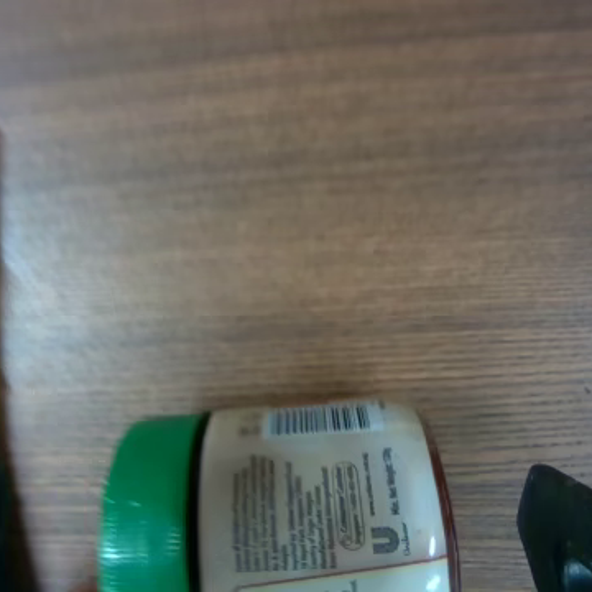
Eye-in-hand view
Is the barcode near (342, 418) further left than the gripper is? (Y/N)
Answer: N
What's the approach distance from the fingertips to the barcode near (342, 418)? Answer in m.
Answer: 0.042
